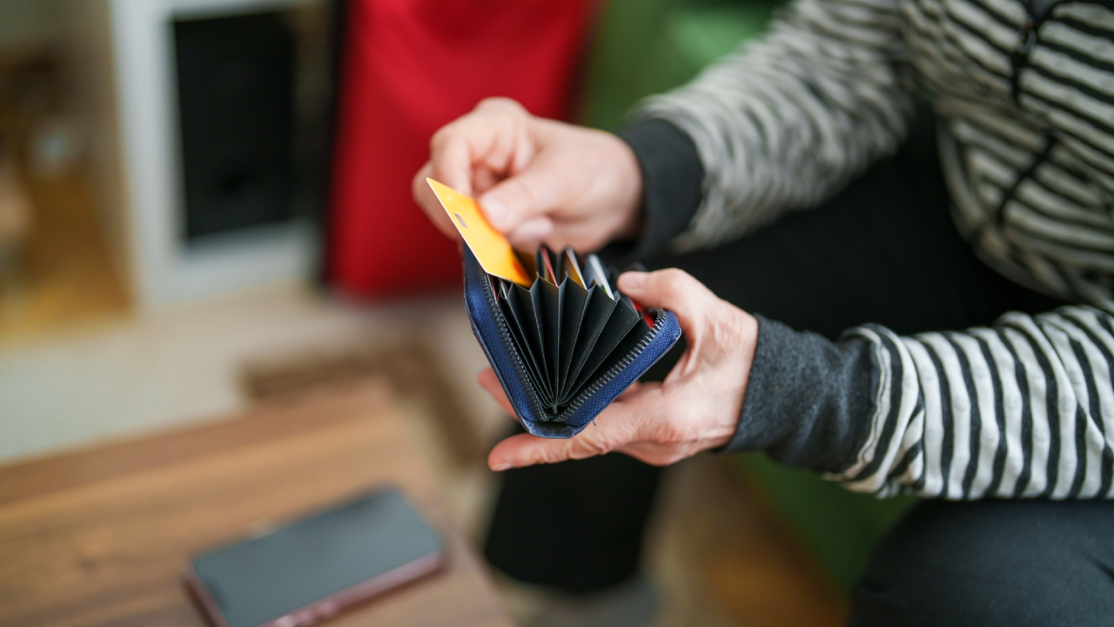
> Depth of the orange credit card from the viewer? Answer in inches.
21.1
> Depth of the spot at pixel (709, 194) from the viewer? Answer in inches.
25.8
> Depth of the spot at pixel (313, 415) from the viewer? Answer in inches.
26.2
